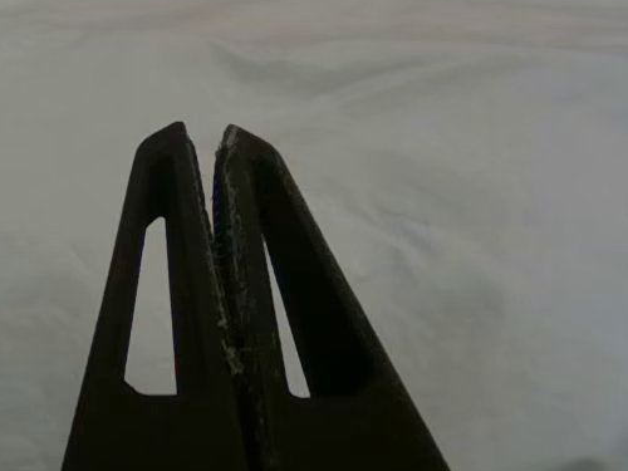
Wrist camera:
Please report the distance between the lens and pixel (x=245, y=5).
0.387 meters.
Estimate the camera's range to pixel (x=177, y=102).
0.340 meters.
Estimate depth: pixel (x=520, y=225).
0.336 meters.
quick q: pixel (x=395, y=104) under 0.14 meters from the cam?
No.
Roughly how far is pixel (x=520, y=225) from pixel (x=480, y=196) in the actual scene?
0.019 meters.
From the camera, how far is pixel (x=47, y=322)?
0.301 meters.
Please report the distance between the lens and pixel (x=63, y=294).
0.301 meters.
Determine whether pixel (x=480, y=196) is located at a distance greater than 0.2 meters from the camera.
Yes.
